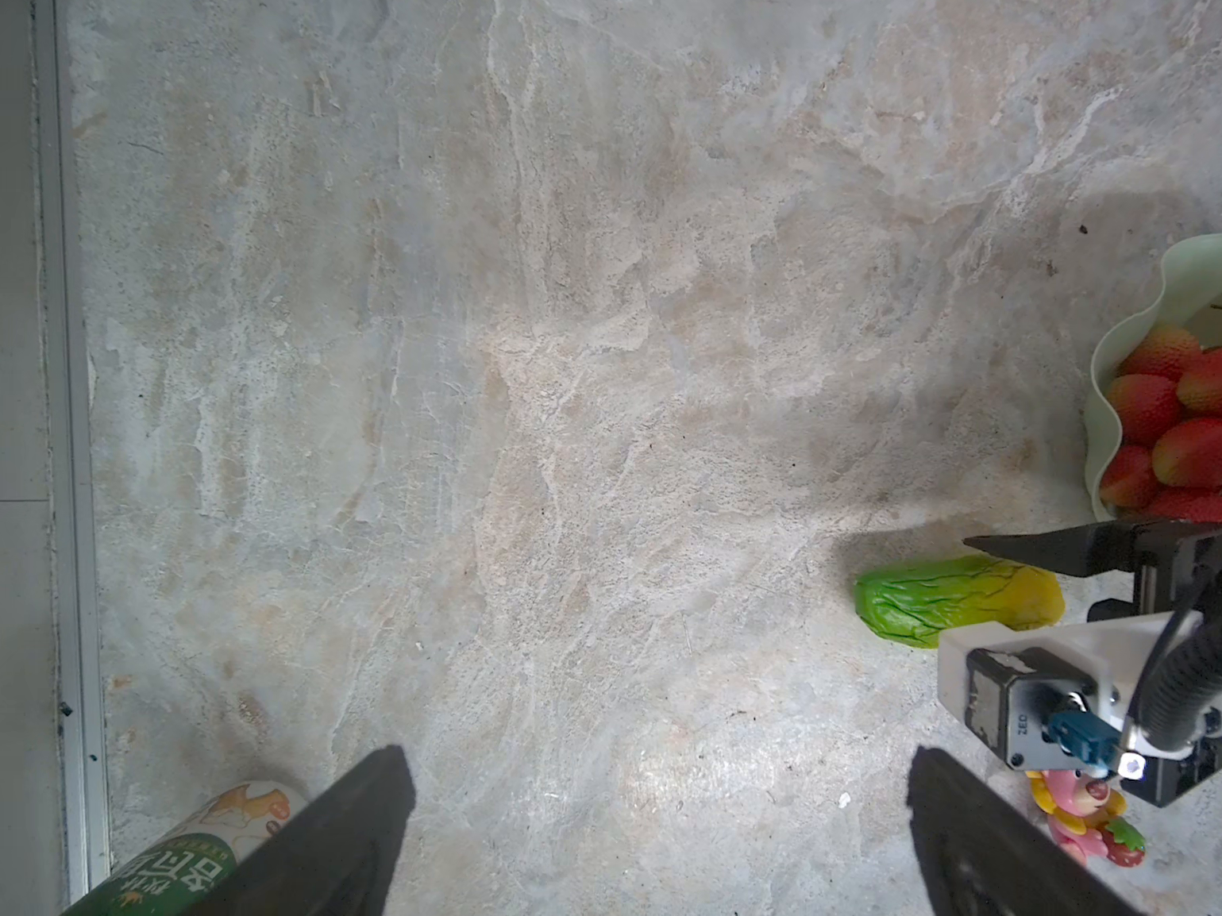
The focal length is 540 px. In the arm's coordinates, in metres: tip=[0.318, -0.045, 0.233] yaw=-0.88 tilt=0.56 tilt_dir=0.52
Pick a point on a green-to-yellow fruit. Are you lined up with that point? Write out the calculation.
Green-to-yellow fruit: pixel (919, 600)
Spot straight below the gripper: (615, 587)
Gap right in the image ≈ 0.177 m
Gap up in the image ≈ -0.007 m
Image right, in the arm's axes = (cos(yaw), sin(yaw)) = (cos(-0.88), sin(-0.88)) = (0.637, -0.771)
Image up, in the arm's axes = (-sin(yaw), cos(yaw)) = (0.771, 0.637)
Move = gap right × image right + gap up × image up = 0.177 × (0.637, -0.771) + (-0.007) × (0.771, 0.637) = (0.107, -0.141) m
Goal = tip + move = (0.318, -0.045) + (0.107, -0.141) = (0.425, -0.186) m
Distance to move = √(0.107² + (-0.141)²) = 0.177 m
Lined up (within 0.02 m)? 0.177 ≥ 0.02, so no
